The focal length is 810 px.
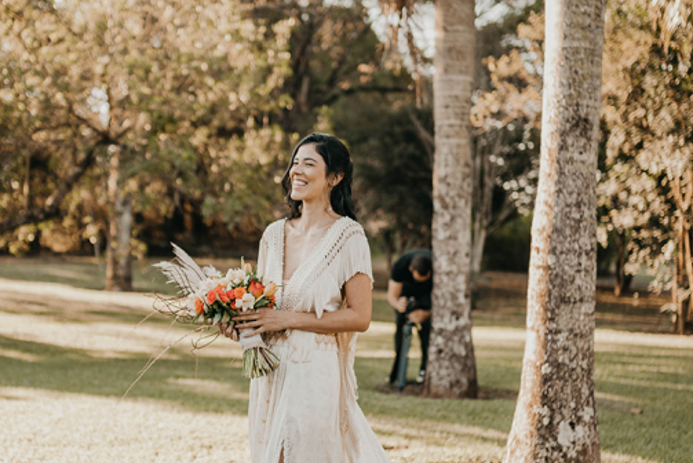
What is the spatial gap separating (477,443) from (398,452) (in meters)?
0.93

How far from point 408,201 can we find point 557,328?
77.0ft

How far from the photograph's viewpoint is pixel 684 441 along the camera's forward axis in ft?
28.3

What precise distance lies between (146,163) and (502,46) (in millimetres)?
17299

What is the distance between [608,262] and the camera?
42.9m

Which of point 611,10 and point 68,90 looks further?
point 611,10

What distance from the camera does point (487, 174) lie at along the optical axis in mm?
26184

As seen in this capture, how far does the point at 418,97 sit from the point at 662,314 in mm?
17286

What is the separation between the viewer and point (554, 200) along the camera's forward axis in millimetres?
6245

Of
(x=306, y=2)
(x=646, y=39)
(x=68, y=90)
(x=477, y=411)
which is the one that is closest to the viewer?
(x=477, y=411)

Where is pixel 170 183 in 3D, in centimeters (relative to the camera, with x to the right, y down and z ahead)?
(-425, -114, 1920)

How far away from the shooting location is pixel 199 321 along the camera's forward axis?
3500 millimetres

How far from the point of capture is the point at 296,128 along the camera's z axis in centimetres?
2607

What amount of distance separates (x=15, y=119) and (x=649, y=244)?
15.3 metres

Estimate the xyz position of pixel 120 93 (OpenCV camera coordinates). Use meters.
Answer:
(-3.59, -2.19, 12.66)

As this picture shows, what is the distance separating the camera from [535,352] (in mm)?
6193

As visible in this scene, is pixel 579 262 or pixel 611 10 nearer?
pixel 579 262

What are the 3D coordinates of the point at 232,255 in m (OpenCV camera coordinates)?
(-5.38, 1.14, 37.44)

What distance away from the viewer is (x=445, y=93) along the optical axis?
10.2 m

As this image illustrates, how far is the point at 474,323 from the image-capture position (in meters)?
21.7

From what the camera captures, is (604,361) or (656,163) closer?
(604,361)

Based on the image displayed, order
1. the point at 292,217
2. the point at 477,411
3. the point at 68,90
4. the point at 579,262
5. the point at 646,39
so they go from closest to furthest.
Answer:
the point at 292,217, the point at 579,262, the point at 477,411, the point at 68,90, the point at 646,39

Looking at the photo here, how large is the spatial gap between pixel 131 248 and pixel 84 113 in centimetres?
846
